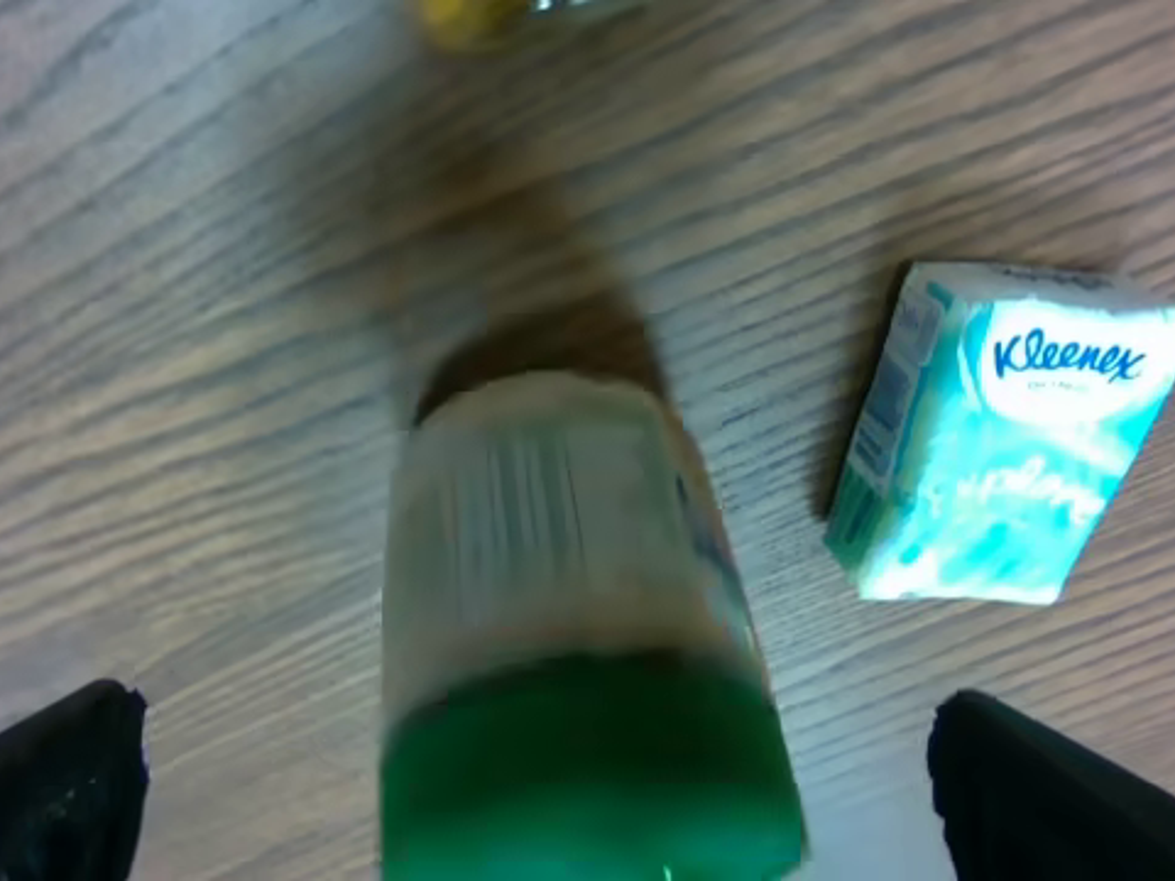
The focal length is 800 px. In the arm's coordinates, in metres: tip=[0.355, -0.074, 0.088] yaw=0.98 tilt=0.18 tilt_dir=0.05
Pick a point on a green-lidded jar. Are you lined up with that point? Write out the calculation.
Green-lidded jar: at (583, 759)
Where the gripper would land: (529, 497)
Offset right in the image ≈ 0.003 m
Offset up in the image ≈ -0.010 m
Image right, in the arm's axes = (cos(yaw), sin(yaw)) = (cos(0.98), sin(0.98)) = (0.557, 0.830)
Image up, in the arm's axes = (-sin(yaw), cos(yaw)) = (-0.830, 0.557)
Move = offset right · image right + offset up · image up = 0.003 · (0.557, 0.830) + (-0.010) · (-0.830, 0.557) = (0.010, -0.003) m
Goal = tip + move = (0.355, -0.074) + (0.010, -0.003) = (0.365, -0.077) m
Distance to move = √(0.010² + (-0.003)²) = 0.010 m
Lined up (within 0.02 m)? 0.010 < 0.02, so yes
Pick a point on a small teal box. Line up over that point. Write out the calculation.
Small teal box: at (1036, 353)
Where the gripper would land: (529, 497)
Offset right in the image ≈ 0.098 m
Offset up in the image ≈ 0.013 m
Image right, in the arm's axes = (cos(yaw), sin(yaw)) = (cos(0.98), sin(0.98)) = (0.557, 0.830)
Image up, in the arm's axes = (-sin(yaw), cos(yaw)) = (-0.830, 0.557)
Move = offset right · image right + offset up · image up = 0.098 · (0.557, 0.830) + 0.013 · (-0.830, 0.557) = (0.044, 0.089) m
Goal = tip + move = (0.355, -0.074) + (0.044, 0.089) = (0.399, 0.015) m
Distance to move = √(0.044² + 0.089²) = 0.099 m
Lined up before moving (within 0.02 m)? 0.099 ≥ 0.02, so no
